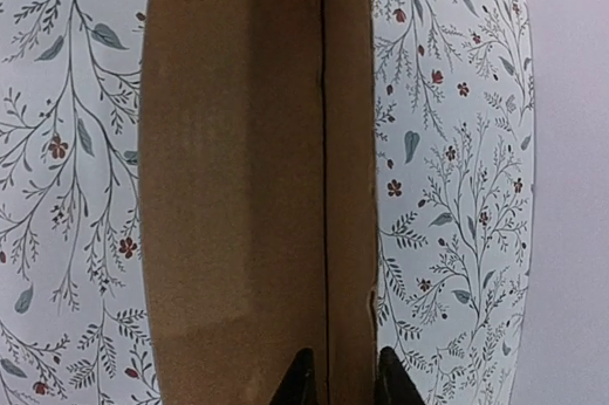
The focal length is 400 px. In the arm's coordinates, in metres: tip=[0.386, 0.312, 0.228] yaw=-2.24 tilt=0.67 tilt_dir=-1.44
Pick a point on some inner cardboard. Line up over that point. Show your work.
Inner cardboard: pixel (253, 200)
Going straight down, the gripper lands at: (201, 239)
Offset right in the image ≈ -0.015 m, after correcting for the viewing angle (in raw pixels, the point is right of the landing spot)
Offset up in the image ≈ 0.042 m
Image right, in the arm's axes = (cos(yaw), sin(yaw)) = (cos(-2.24), sin(-2.24)) = (-0.620, -0.784)
Image up, in the arm's axes = (-sin(yaw), cos(yaw)) = (0.784, -0.620)
Move = offset right × image right + offset up × image up = -0.015 × (-0.620, -0.784) + 0.042 × (0.784, -0.620) = (0.042, -0.014) m
New position = tip + move = (0.386, 0.312) + (0.042, -0.014) = (0.428, 0.298) m
Distance to move = √(0.042² + (-0.014)²) = 0.044 m
Lined up already (within 0.02 m)? 0.044 ≥ 0.02, so no
